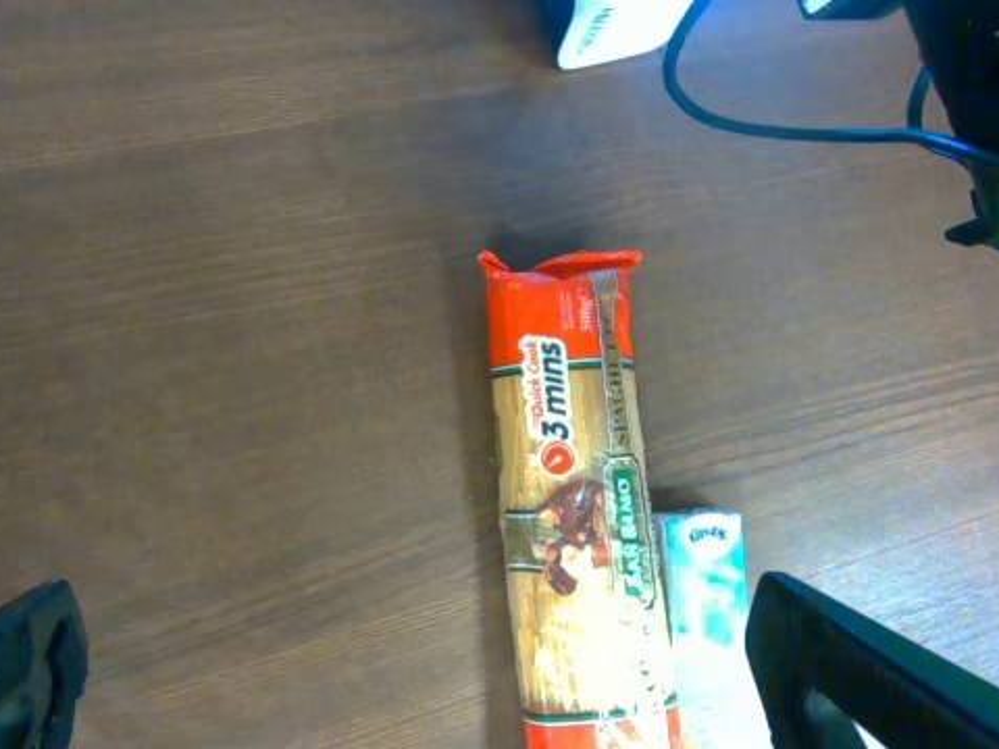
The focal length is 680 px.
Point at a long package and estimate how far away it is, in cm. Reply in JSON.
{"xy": [577, 523], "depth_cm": 35.2}
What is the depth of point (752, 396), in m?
0.425
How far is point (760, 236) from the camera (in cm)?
44.4
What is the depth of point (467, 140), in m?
0.414
